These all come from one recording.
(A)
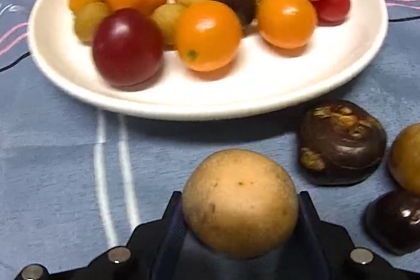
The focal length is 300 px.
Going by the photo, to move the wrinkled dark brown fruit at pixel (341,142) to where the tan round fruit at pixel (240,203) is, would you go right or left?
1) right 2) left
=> 2)
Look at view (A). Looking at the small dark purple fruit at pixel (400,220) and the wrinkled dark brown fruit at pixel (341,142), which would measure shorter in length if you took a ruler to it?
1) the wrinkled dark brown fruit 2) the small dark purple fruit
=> 2)
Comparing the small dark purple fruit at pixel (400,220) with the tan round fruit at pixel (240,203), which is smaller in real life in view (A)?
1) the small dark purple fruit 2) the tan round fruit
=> 1)
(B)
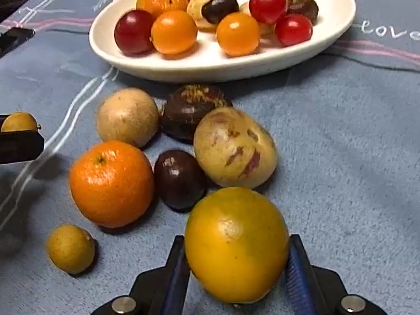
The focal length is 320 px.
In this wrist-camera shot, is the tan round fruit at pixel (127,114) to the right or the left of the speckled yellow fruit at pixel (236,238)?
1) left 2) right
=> 1)
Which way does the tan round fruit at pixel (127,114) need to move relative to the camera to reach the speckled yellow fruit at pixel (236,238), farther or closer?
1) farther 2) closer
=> 2)
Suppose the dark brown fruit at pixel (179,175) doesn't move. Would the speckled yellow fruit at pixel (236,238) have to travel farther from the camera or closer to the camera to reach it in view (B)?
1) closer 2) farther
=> 2)
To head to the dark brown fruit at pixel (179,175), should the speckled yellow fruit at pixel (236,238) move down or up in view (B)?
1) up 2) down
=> 1)
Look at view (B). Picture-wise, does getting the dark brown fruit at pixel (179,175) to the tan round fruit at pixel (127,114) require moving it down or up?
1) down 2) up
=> 2)
